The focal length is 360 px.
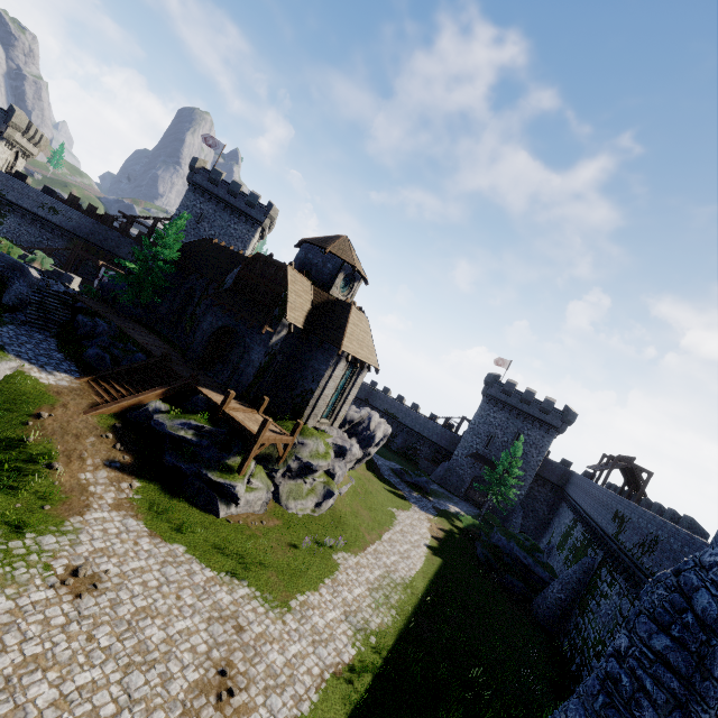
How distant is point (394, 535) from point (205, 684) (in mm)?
17355

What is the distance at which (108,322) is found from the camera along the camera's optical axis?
2347 centimetres

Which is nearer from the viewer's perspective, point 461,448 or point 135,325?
point 135,325

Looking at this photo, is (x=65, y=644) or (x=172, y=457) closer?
(x=65, y=644)

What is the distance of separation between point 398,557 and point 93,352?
22.4 meters

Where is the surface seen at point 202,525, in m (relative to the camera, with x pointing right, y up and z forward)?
(-7.02, -7.47, 16.09)

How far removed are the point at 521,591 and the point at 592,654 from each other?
9.25m

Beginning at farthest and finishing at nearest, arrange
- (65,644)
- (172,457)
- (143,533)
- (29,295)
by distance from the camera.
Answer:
(29,295), (172,457), (143,533), (65,644)

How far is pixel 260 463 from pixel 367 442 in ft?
36.9

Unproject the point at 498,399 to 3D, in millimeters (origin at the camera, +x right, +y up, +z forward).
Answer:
(19113, -5603, 49125)

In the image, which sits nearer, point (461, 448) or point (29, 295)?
point (29, 295)

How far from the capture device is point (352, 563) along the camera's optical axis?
1942cm

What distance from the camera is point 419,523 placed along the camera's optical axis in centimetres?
3092

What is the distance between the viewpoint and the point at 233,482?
1775cm

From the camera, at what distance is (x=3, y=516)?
1163 centimetres

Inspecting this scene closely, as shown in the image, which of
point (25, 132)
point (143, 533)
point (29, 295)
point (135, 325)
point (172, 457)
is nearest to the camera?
point (143, 533)

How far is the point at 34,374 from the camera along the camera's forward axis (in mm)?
17344

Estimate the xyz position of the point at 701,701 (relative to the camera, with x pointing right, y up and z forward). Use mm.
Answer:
(6112, -6112, 6402)

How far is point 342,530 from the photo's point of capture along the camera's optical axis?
71.7 ft

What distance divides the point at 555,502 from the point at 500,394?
604 inches

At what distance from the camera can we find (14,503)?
40.3ft

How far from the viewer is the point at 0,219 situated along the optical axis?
139 feet

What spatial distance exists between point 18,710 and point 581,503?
38.9m
